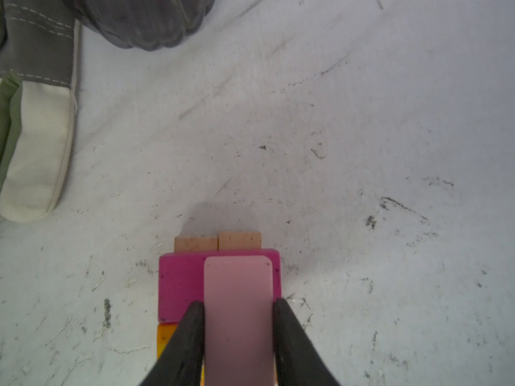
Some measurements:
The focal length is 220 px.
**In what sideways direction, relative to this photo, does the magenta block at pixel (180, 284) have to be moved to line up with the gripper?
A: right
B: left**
A: right

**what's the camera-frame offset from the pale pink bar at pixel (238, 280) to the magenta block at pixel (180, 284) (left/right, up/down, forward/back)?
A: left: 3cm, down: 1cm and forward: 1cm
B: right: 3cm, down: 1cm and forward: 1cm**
A: left: 3cm, down: 1cm and forward: 1cm

